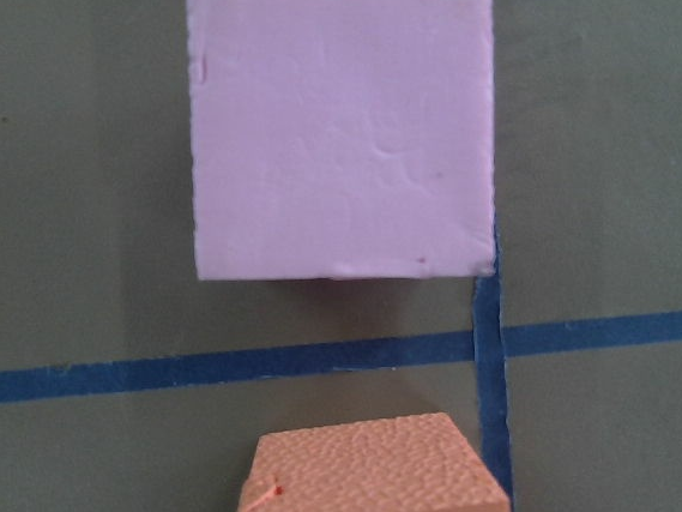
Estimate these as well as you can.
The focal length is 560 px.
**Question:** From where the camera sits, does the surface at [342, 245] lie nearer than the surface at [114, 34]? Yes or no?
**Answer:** yes

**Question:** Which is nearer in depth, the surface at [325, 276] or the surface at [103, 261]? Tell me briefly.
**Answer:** Going with the surface at [325, 276].

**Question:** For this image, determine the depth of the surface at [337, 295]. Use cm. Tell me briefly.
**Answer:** It's roughly 17.5cm from the lens.

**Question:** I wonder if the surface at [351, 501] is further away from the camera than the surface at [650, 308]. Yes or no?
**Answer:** no

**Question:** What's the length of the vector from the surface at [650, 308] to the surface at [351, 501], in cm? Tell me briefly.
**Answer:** roughly 11.8cm

